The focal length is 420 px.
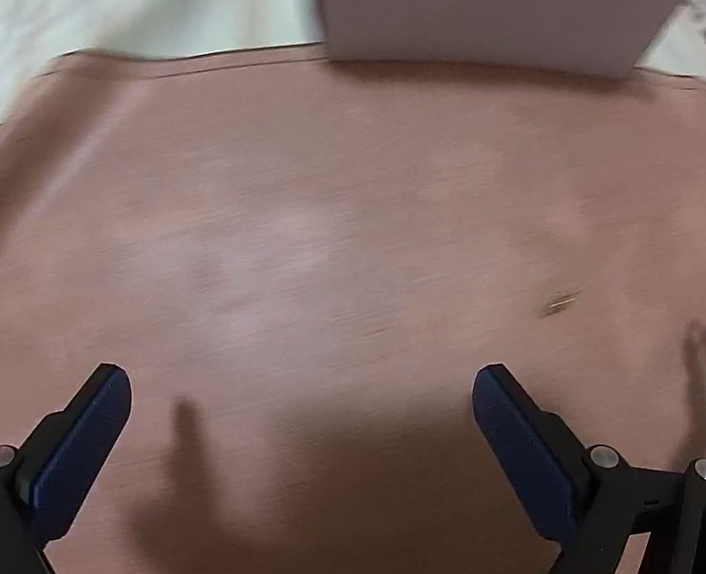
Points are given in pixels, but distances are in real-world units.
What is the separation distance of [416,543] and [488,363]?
2.81 inches

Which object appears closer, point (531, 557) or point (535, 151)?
point (531, 557)

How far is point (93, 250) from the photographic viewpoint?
0.495 ft

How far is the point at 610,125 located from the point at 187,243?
21.1 cm

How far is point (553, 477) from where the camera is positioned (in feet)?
0.241

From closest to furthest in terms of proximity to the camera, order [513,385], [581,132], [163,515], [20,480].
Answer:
[20,480] < [513,385] < [163,515] < [581,132]

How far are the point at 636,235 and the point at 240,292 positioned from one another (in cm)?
17.7

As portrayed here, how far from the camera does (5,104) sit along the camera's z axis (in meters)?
0.166

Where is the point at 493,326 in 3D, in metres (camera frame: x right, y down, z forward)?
(0.053, 0.015, 0.153)

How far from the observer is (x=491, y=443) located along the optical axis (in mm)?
107

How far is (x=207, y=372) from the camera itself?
0.144 m

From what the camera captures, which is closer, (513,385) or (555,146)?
(513,385)

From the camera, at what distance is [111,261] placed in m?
0.151

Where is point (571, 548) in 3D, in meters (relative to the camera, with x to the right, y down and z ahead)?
(0.037, 0.043, 0.053)

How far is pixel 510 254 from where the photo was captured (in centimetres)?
15.9

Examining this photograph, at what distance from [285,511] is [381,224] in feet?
0.367

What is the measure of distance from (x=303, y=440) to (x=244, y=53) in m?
0.175

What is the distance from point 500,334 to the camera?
152 millimetres

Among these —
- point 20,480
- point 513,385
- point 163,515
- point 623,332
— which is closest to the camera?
point 20,480

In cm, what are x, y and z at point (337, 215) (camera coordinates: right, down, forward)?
(-0.6, -2.7, 16.0)

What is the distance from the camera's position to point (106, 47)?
157 millimetres

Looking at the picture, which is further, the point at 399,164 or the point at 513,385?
the point at 399,164

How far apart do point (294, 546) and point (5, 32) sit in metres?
0.351
